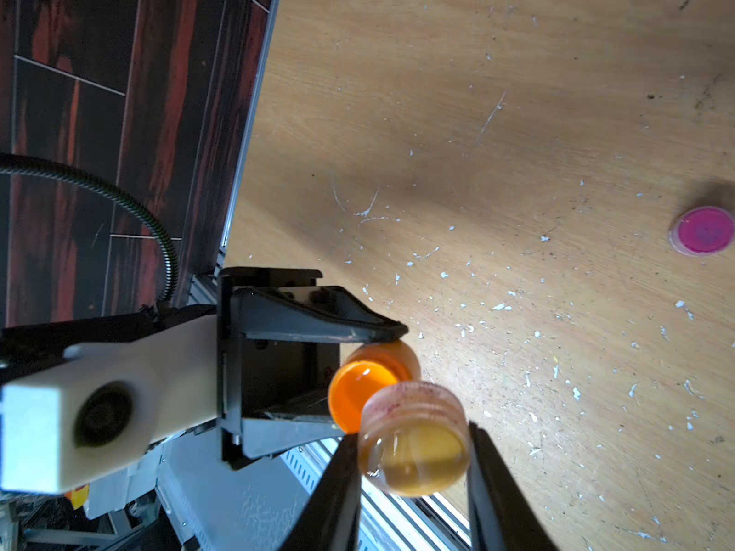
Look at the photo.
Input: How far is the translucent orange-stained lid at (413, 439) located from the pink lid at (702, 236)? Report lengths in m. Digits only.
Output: 0.260
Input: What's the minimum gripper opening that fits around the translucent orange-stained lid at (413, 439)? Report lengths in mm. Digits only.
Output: 30
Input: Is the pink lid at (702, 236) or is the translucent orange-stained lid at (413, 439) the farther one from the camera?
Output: pink lid
